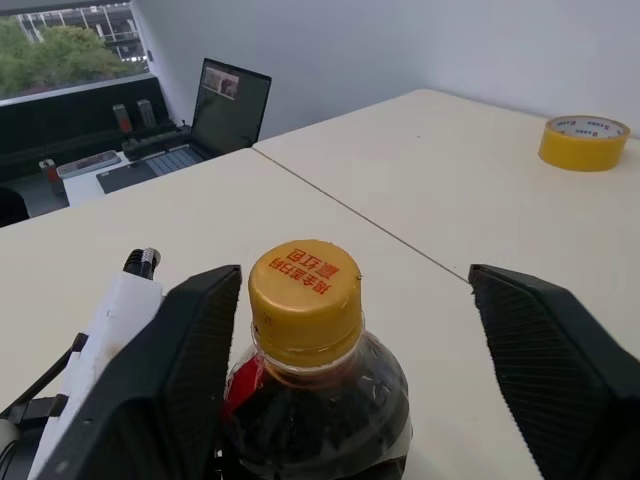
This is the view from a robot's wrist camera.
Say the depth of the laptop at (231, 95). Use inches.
37.6 inches.
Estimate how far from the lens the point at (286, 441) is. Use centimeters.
10.2 centimeters.
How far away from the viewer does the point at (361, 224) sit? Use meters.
0.445 meters.
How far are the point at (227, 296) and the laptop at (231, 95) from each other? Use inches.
37.7 inches.
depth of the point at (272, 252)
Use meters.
0.095 meters.
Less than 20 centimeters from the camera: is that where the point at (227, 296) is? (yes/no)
Yes.
